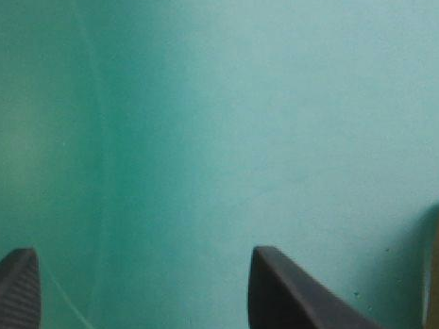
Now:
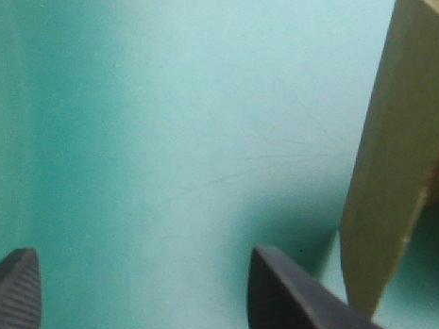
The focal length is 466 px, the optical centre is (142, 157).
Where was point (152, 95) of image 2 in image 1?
[224, 96]
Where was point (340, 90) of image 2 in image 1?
[422, 87]
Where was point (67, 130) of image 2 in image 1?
[141, 132]
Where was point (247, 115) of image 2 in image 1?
[323, 114]
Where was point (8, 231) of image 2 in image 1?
[89, 230]
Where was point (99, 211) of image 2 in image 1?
[175, 211]
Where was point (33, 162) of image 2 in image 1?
[109, 164]
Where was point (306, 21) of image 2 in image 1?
[382, 17]
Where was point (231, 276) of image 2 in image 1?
hidden
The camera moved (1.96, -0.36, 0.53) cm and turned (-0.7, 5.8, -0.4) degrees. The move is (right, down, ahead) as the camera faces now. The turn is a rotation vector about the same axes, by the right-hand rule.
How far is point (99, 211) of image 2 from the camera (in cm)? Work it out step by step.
In image 1: (175, 211)
Lens distortion: small
Without the rotation = (175, 211) rotated by (0.7, -5.8, 0.4) degrees = (127, 205)
Shift in x = 127 - 99 = 28 px
Pixels from centre = 127 - 142 = -15 px
Depth = (focal length * move right - pixels from centre * move ahead) / shift = (466 * 1.96 - (-15) * 0.53) / 28 = (913.36 - (-7.95)) / 28 = 921.31 / 28 = 32.9 cm
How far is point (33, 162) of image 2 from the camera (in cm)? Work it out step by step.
In image 1: (109, 164)
Lens distortion: small
Without the rotation = (109, 164) rotated by (0.7, -5.8, 0.4) degrees = (61, 158)
Shift in x = 61 - 33 = 28 px
Pixels from centre = 61 - 142 = -81 px
Depth = (focal length * move right - pixels from centre * move ahead) / shift = (466 * 1.96 - (-81) * 0.53) / 28 = (913.36 - (-42.93)) / 28 = 956.29 / 28 = 34.2 cm
